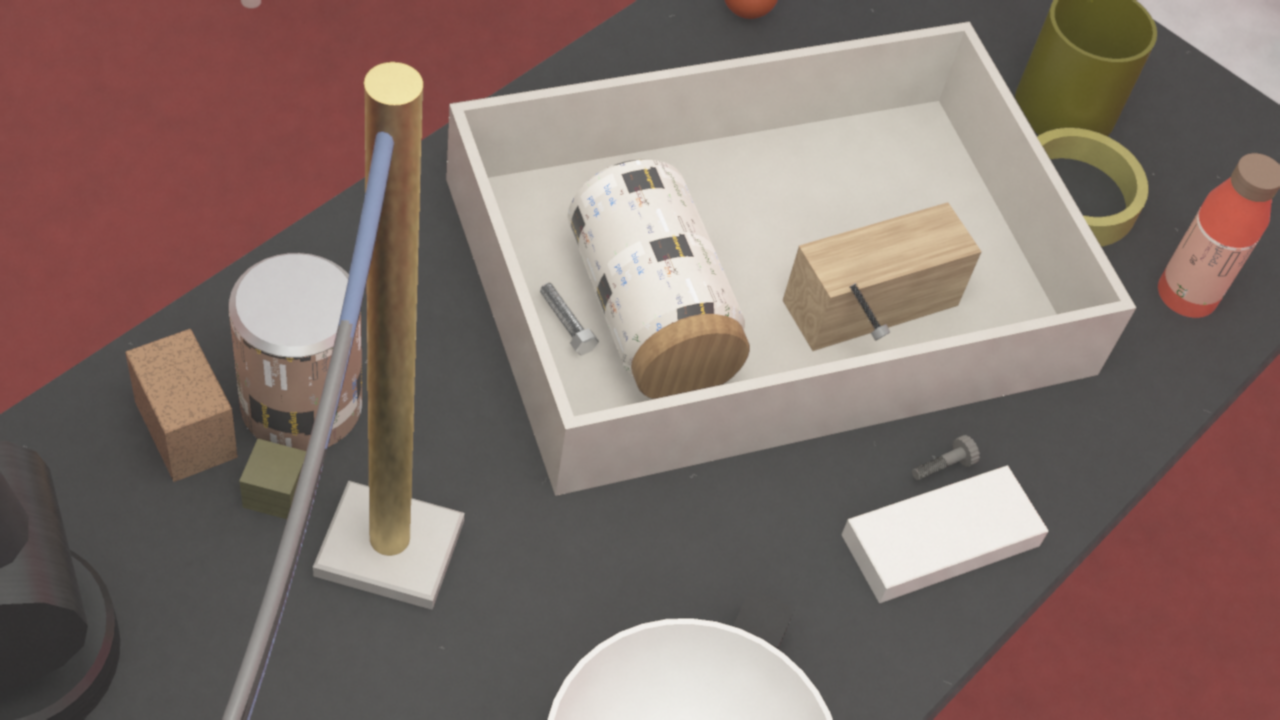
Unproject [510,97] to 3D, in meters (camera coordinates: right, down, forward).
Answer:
(-0.085, -0.173, 1.182)

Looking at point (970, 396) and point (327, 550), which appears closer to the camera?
point (327, 550)

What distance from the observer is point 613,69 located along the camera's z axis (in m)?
1.312

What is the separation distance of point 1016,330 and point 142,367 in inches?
20.90

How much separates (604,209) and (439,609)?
27.5 centimetres

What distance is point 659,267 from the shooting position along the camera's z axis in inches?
43.51

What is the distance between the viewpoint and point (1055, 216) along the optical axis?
120.0cm

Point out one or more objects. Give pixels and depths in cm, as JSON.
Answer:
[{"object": "bottle", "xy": [1221, 238], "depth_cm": 117.6}, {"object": "jar", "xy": [658, 279], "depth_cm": 110.1}]

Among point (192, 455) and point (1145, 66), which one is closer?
point (192, 455)

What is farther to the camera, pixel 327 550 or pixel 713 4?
pixel 713 4

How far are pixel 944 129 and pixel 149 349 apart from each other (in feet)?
1.948

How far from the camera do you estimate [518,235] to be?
1209mm

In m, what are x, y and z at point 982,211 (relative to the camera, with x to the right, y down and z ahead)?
(0.242, -0.105, 1.270)

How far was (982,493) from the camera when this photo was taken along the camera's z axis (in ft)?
3.648

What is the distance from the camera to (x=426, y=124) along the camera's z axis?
97.52 inches

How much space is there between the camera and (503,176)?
1.237 metres

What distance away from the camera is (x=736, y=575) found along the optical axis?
1081 millimetres

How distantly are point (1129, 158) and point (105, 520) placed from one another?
0.744 meters
